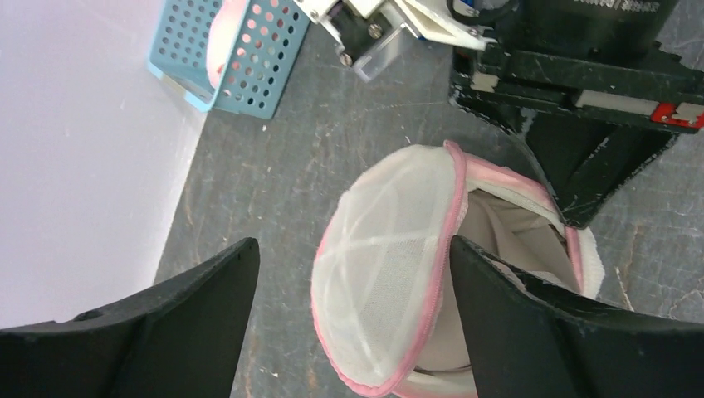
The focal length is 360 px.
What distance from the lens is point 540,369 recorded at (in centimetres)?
7.6

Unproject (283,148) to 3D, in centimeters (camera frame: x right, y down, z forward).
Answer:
(-8.6, -6.0, 41.9)

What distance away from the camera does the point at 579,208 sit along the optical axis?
200mm

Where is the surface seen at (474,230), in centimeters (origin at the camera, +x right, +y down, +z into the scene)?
(7.3, 1.9, 22.5)

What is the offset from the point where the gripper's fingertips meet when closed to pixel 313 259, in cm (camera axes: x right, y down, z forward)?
(-4.4, 4.3, 22.2)

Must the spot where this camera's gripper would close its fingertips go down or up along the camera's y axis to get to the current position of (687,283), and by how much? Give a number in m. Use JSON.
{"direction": "down", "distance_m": 0.027}

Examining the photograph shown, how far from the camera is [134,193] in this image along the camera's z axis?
553 mm

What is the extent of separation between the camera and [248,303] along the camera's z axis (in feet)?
0.441

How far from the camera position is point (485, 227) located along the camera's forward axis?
22.5 cm

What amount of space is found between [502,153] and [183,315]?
238 millimetres

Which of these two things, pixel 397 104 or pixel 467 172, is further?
pixel 397 104

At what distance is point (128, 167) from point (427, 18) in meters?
0.532

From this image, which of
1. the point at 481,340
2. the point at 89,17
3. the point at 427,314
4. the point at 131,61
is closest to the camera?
the point at 481,340

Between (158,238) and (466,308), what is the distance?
1.982 ft

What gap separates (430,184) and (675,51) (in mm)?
159

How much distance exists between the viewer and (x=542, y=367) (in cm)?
7.5

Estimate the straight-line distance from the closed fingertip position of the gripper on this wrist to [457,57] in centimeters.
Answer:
9.8

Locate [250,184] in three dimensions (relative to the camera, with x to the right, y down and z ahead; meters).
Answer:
(-0.136, -0.020, 0.454)

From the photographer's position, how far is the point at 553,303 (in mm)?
80

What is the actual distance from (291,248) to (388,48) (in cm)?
27.7

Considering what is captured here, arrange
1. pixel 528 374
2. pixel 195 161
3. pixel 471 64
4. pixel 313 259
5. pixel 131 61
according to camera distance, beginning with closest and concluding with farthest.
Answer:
pixel 528 374 < pixel 471 64 < pixel 313 259 < pixel 131 61 < pixel 195 161

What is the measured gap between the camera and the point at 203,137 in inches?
21.25

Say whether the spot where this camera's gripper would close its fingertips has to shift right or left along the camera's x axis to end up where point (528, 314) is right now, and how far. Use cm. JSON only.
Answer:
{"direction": "right", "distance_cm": 4.1}

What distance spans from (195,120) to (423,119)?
1.321 ft

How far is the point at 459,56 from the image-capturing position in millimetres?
164

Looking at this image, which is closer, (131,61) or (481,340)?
(481,340)

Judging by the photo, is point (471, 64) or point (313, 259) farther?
point (313, 259)
